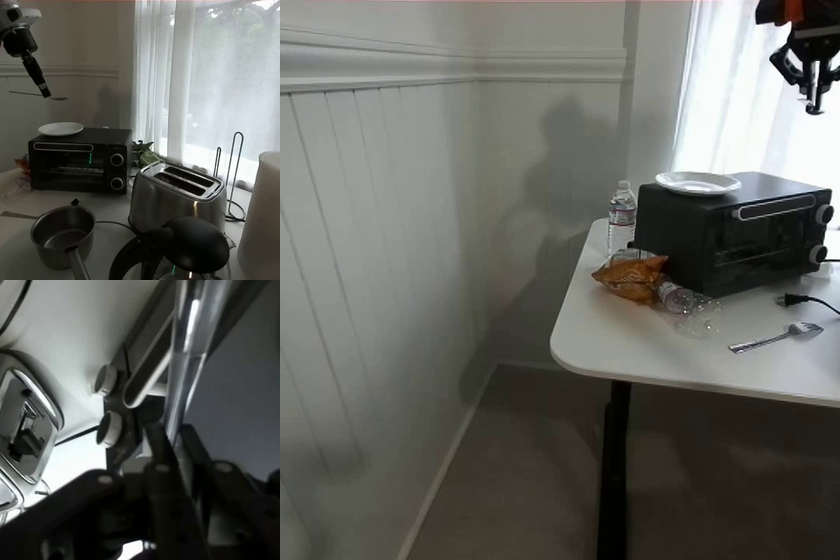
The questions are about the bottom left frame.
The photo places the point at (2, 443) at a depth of 49.5 centimetres.
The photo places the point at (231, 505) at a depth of 11.0 centimetres.
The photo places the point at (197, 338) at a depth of 13.9 centimetres.
